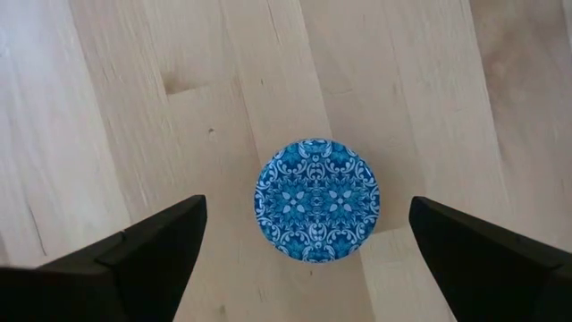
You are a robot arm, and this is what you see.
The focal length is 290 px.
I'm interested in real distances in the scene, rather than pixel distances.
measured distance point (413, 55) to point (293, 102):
7.4 cm
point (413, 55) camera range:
16.8 cm
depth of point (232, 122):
17.9 cm
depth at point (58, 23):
18.3 cm
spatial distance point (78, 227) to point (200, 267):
8.7 cm
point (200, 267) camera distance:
18.8 cm
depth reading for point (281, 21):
17.2 cm
